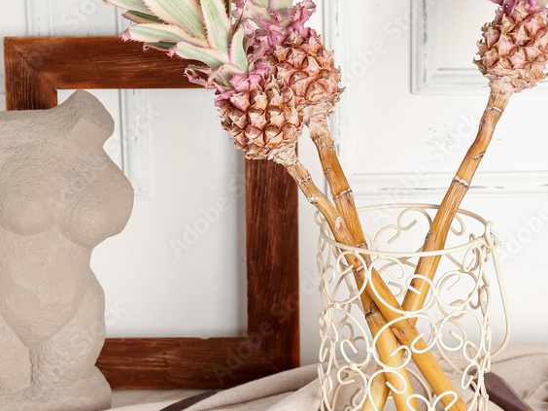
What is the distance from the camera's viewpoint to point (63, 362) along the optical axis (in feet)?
3.08

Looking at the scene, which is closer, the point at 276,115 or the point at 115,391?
the point at 276,115

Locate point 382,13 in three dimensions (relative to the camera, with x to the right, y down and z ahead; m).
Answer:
(0.15, -0.26, 1.04)

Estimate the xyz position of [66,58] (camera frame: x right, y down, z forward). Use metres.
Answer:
(-0.27, -0.19, 1.04)

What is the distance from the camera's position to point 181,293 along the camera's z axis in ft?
3.68

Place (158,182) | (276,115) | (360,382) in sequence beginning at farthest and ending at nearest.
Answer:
(158,182)
(360,382)
(276,115)

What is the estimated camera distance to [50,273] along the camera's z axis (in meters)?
0.90

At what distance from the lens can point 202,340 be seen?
1089mm

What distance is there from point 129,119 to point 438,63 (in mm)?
427

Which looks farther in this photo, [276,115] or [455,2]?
[455,2]

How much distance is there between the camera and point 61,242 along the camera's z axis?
91 cm

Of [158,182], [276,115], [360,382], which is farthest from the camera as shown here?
[158,182]

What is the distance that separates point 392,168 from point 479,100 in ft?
0.50

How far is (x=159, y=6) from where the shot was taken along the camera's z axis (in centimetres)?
69

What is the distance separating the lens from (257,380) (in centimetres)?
97

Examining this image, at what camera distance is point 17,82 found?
1045mm

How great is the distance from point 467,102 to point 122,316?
1.88 feet

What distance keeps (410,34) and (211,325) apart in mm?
492

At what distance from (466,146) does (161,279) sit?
467mm

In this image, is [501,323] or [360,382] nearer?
[360,382]

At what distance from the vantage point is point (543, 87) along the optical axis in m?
1.05

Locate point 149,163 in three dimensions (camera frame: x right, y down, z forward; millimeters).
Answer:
(-172, -58, 1089)

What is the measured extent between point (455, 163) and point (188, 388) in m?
0.48
